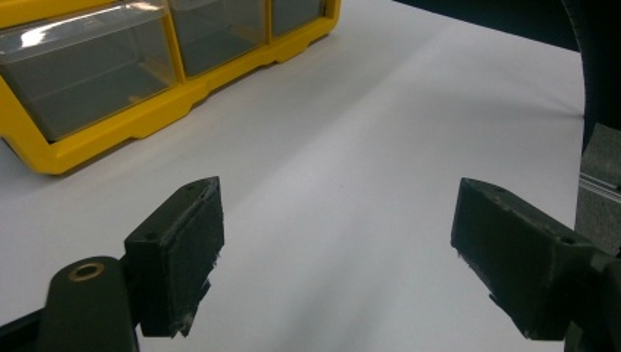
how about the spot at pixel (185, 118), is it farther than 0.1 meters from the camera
yes

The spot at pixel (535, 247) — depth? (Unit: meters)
I'd say 0.07 meters.

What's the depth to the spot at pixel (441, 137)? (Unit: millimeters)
Close to 326 millimeters.

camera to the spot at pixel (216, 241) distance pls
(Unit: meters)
The camera is 0.09 meters from the spot at pixel (216, 241).

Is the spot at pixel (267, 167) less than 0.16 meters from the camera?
no

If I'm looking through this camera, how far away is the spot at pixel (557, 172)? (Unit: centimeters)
Estimated at 30 centimeters.

